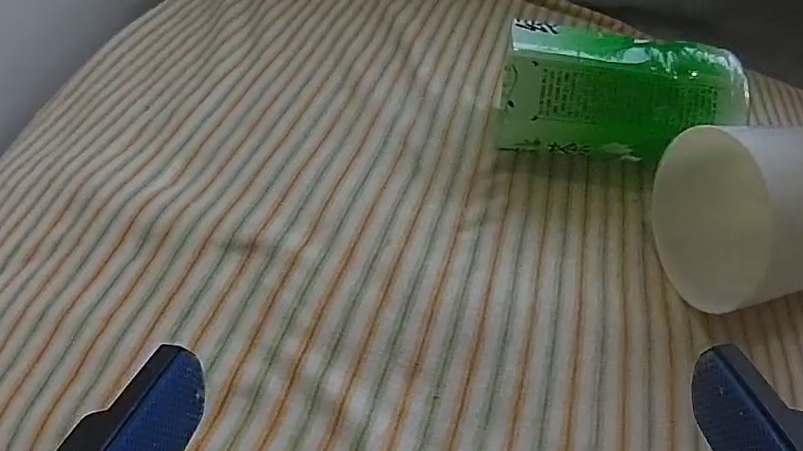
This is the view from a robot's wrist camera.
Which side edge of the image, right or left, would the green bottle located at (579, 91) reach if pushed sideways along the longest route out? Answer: Left
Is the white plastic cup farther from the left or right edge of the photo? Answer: Left
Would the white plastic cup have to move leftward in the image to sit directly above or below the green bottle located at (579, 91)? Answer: Yes
